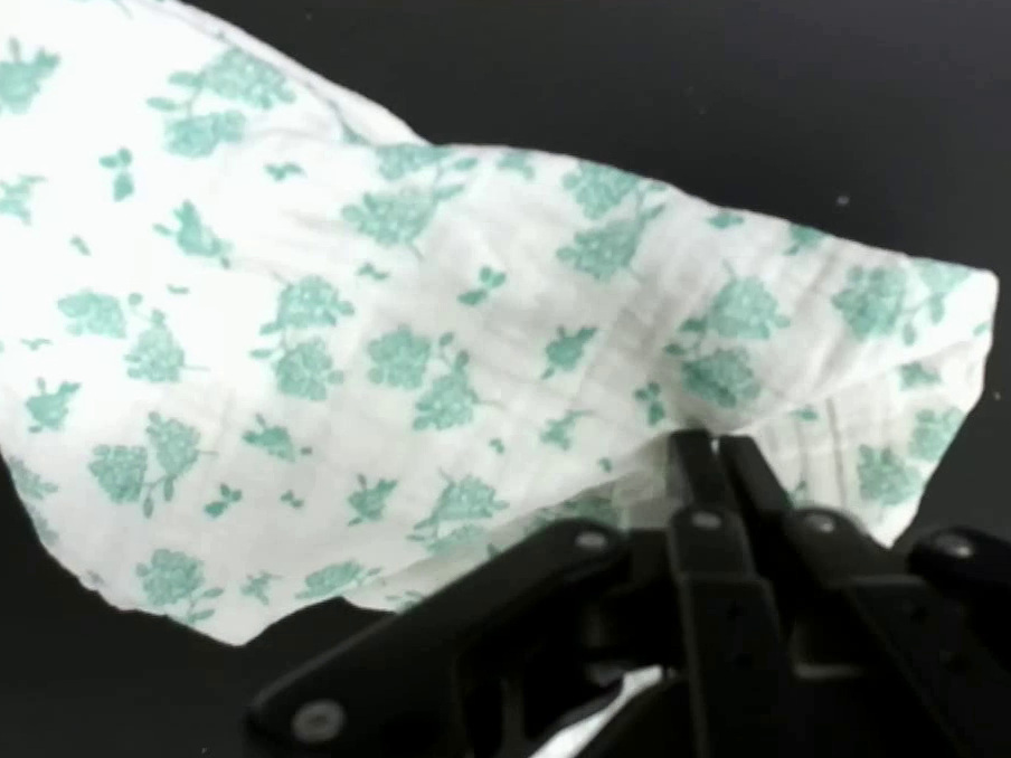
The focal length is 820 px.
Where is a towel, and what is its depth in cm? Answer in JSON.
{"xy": [296, 324], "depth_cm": 16.5}
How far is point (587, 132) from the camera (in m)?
0.181
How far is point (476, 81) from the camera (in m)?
0.179
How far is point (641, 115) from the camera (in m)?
0.179
